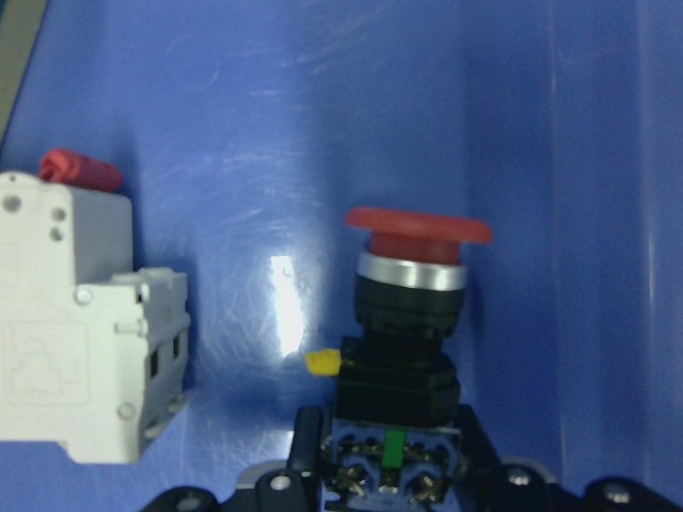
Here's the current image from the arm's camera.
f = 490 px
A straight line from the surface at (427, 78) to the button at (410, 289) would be 6.9 cm long.
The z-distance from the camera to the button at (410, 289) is 11.9 cm.
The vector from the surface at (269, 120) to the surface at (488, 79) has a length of 6.7 cm.
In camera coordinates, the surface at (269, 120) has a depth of 14.9 cm.
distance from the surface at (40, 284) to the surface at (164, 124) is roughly 5.9 cm
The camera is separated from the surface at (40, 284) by 11.6 cm.
